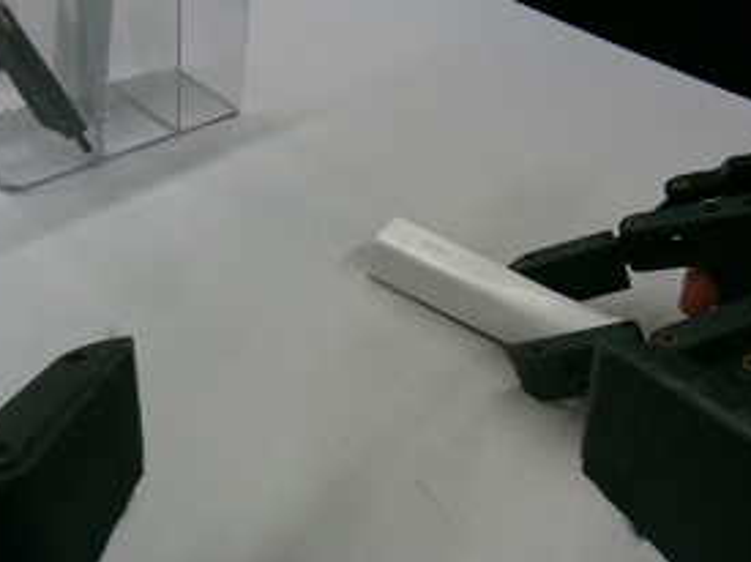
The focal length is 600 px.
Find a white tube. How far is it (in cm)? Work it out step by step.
Position in the image: (424, 265)
Opposite edges: (474, 325), (501, 268)
Size in pixels = √((501 − 474)² + (325 − 268)²) = 63 px
True size ≈ 2.3 cm
Distance = focal length × true size ÷ size in pixels = 600 × 2.3 ÷ 63 = 21.9 cm
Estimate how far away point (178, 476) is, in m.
0.165
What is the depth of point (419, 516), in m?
0.168
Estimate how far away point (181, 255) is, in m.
0.227
